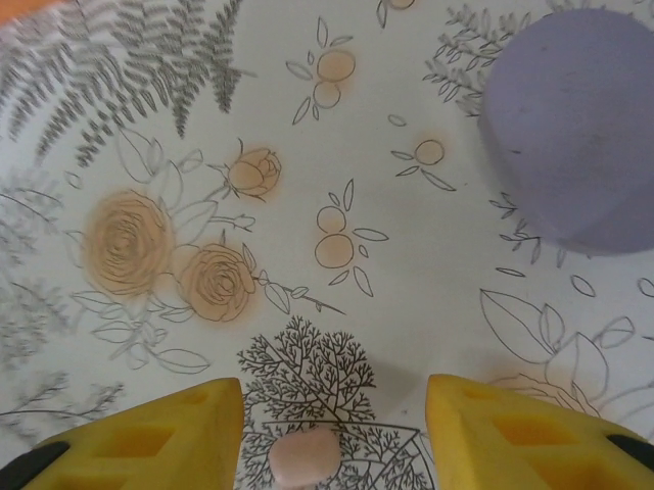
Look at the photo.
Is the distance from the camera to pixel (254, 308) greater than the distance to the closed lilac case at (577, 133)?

yep

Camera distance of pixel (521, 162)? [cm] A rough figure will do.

9 cm

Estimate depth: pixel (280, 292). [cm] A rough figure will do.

13 cm

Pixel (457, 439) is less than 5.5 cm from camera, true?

nope

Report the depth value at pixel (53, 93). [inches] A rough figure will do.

6 in

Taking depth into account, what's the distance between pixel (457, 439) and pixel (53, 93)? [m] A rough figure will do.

0.19 m

